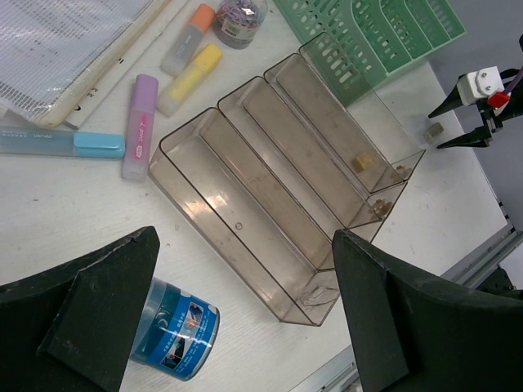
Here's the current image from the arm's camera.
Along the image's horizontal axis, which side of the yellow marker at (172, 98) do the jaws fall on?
right

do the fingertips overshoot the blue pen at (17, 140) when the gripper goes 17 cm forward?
Yes

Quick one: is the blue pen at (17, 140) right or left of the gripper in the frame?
left

